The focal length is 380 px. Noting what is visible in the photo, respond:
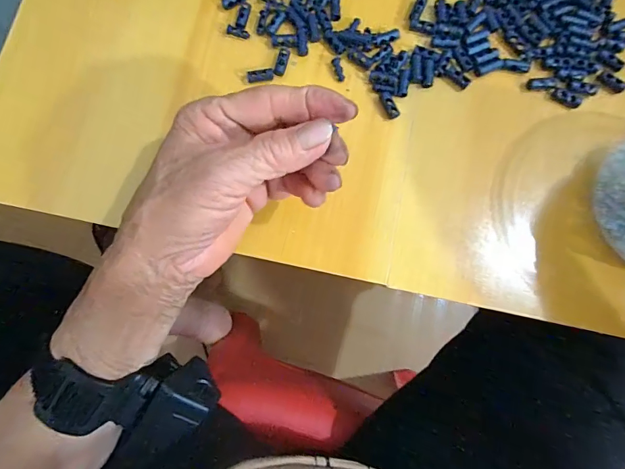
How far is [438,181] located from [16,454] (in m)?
0.291

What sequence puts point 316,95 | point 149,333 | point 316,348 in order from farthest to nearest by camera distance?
point 316,348, point 149,333, point 316,95

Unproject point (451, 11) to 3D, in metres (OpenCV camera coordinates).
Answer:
(0.100, -0.161, 0.261)

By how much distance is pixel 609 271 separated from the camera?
0.838ft

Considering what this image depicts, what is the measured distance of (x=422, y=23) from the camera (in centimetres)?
26.1

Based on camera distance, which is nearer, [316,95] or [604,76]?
[316,95]

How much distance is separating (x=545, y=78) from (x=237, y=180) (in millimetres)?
232

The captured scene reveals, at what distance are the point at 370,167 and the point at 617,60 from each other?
18.9 centimetres

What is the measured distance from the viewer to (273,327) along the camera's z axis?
2.362ft

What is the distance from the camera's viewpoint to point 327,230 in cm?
24.9

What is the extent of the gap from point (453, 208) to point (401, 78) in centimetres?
9.5

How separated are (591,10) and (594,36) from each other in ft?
0.067

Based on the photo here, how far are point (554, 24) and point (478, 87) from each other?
0.073 metres

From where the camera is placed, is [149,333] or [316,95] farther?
[149,333]

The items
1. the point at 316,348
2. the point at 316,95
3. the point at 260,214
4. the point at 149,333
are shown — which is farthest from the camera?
the point at 316,348

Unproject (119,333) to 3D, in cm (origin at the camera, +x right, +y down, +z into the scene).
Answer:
(-9.9, 4.9, 19.4)

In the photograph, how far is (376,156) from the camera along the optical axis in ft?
0.830

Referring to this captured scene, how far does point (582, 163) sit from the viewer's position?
259 millimetres

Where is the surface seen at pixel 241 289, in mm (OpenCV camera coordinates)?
(-134, 98, 709)

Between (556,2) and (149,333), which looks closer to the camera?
(149,333)

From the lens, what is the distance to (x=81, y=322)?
7.54 inches

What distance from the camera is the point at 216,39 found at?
0.256 metres

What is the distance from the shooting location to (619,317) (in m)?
0.254
